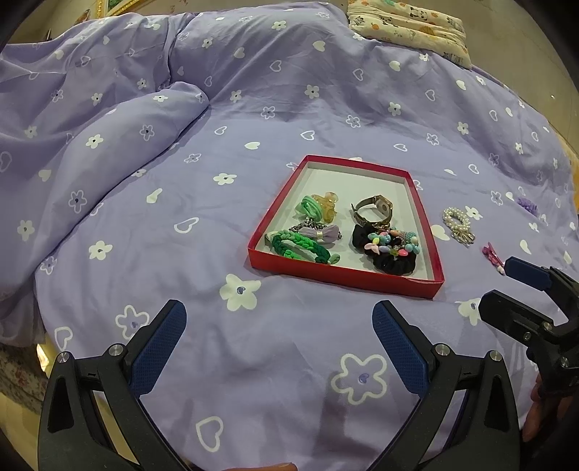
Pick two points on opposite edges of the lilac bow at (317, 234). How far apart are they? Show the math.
Real size ≈ 4.3 cm
Edge pixels: (304, 236), (339, 232)
Apparent size = √((339 - 304)² + (236 - 232)²) = 35 px
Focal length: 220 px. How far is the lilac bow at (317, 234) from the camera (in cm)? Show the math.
Depth = focal length · real size / apparent size = 220 · 4.3 / 35 = 27.0 cm
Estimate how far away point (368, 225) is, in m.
0.267
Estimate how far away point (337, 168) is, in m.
0.423
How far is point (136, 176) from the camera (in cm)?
42.4
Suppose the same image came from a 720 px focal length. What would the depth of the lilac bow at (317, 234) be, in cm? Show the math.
Depth = focal length · real size / apparent size = 720 · 4.3 / 35 = 88.5 cm
